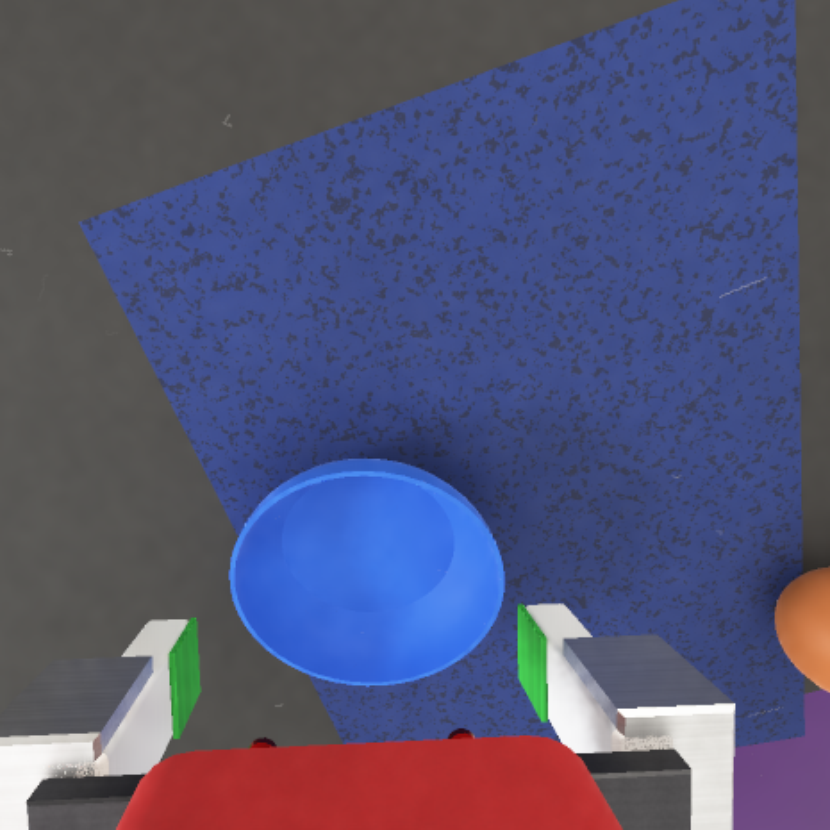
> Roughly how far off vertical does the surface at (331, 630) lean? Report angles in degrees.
40
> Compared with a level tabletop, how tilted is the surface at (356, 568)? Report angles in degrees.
0
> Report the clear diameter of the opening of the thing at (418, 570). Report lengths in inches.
4
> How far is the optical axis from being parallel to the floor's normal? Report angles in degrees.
25
